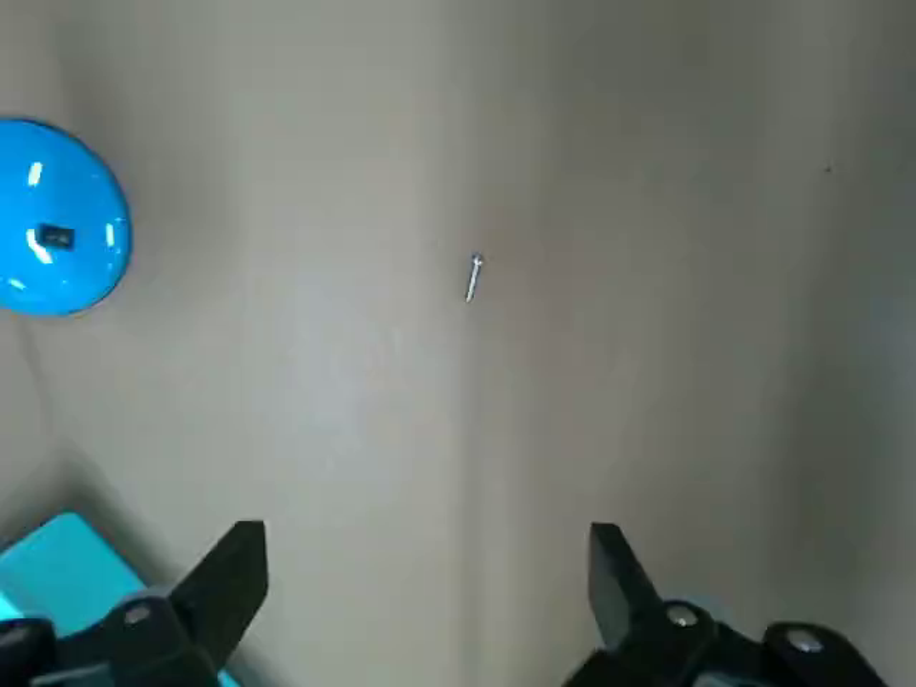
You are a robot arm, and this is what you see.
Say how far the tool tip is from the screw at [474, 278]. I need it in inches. 11.5 in
